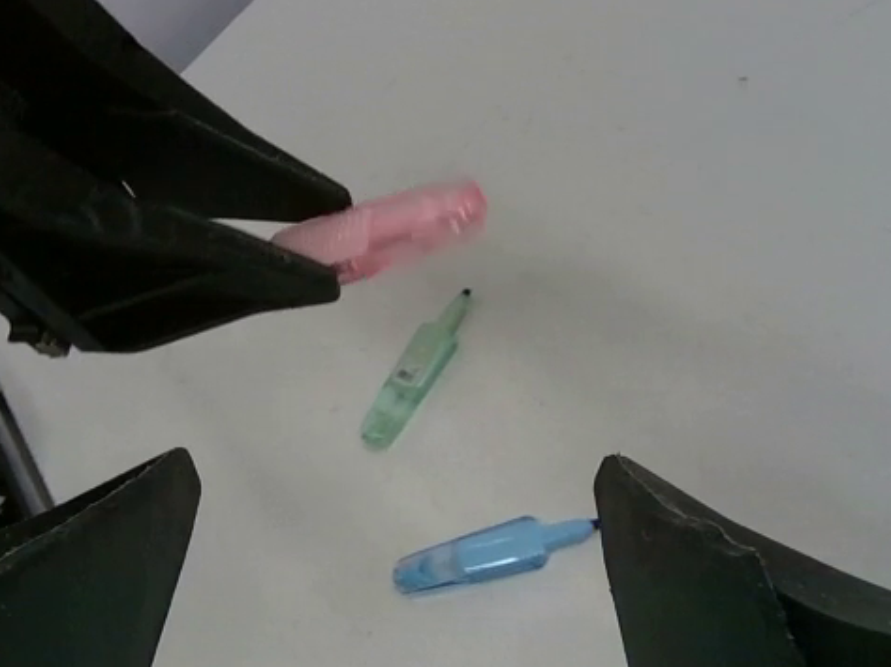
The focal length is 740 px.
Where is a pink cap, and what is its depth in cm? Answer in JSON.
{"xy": [382, 233], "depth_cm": 22.8}
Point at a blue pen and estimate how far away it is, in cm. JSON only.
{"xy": [515, 545], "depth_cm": 37.7}
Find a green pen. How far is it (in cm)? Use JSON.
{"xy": [433, 346], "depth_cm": 45.4}
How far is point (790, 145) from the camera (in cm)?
42.2
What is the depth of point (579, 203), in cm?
46.7
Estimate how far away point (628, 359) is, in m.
0.41
